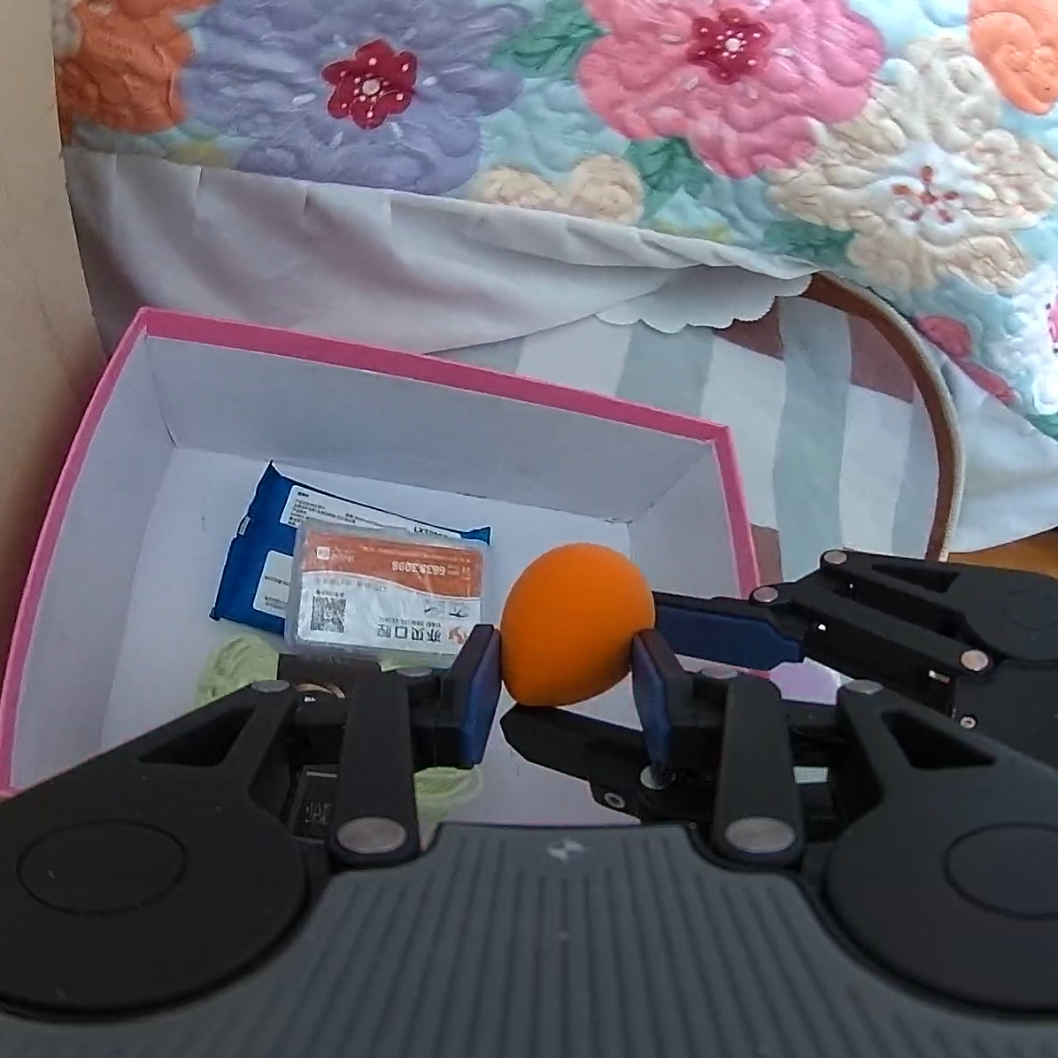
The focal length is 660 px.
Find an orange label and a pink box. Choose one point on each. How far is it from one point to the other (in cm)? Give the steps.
Orange label: at (389, 594), depth ≈ 27.7 cm
Pink box: at (70, 511), depth ≈ 19.5 cm
Difference across the image ≈ 11.3 cm
Depth difference = 27.7 - 19.5 = 8.2 cm
Straight-line distance = √(difference across the image² + depth difference²) = √(11.3² + 8.2²) = 14.0 cm
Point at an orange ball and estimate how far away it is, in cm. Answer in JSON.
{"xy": [575, 625], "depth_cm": 15.4}
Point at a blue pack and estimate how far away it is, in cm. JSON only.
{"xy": [257, 556], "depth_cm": 29.4}
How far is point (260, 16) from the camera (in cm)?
19.5
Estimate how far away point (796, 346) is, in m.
0.49
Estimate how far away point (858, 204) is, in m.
0.32
